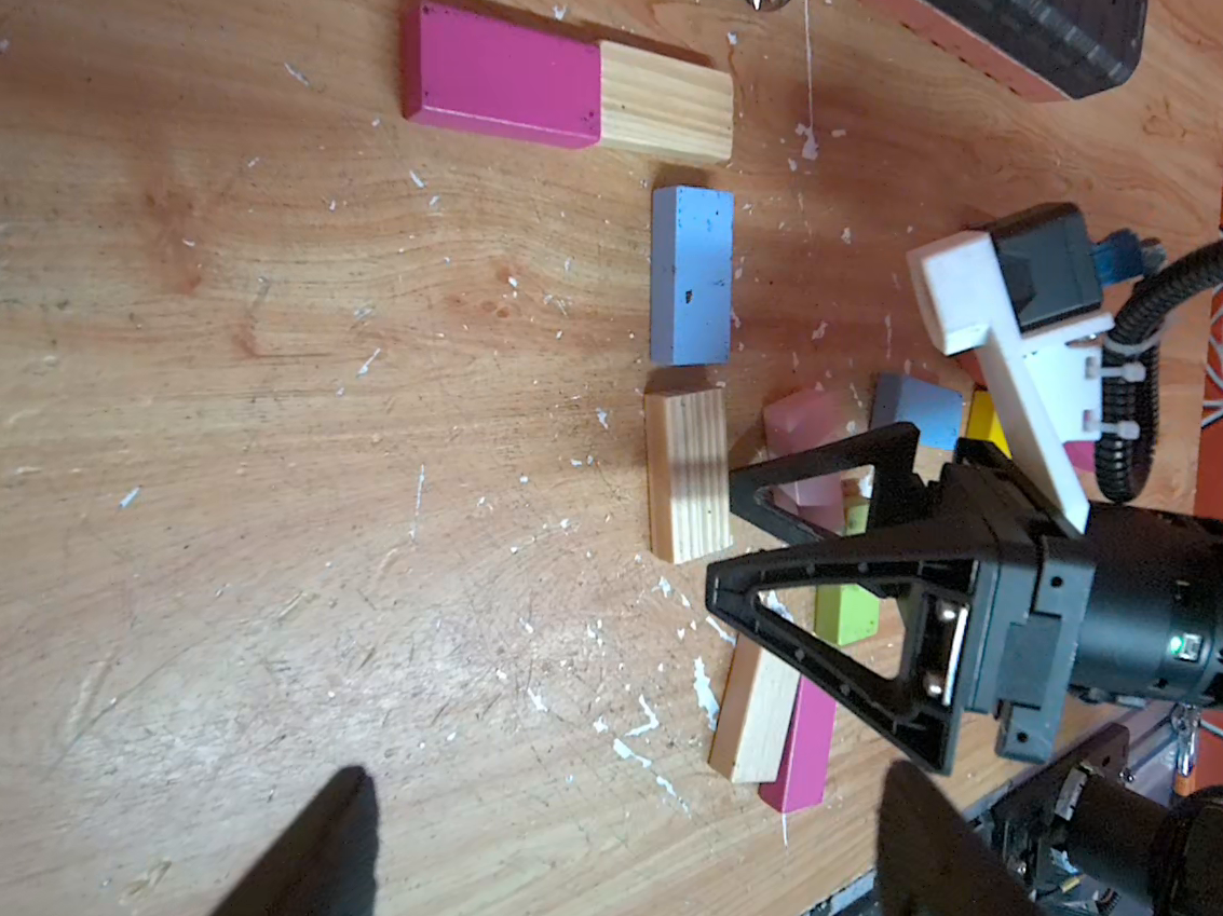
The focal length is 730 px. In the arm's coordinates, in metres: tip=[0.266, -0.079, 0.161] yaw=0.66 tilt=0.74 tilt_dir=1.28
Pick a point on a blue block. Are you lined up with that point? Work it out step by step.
Blue block: pixel (689, 275)
Spot straight below the gripper: (332, 553)
Offset right in the picture ≈ 0.121 m
Offset up in the picture ≈ 0.078 m
Picture right, in the arm's axes = (cos(yaw), sin(yaw)) = (cos(0.66), sin(0.66)) = (0.790, 0.613)
Picture up, in the arm's axes = (-sin(yaw), cos(yaw)) = (-0.613, 0.790)
Move = offset right × picture right + offset up × picture up = 0.121 × (0.790, 0.613) + 0.078 × (-0.613, 0.790) = (0.048, 0.136) m
Goal = tip + move = (0.266, -0.079) + (0.048, 0.136) = (0.314, 0.057) m
Length of the move = √(0.048² + 0.136²) = 0.144 m
Lined up (within 0.02 m)? 0.144 ≥ 0.02, so no
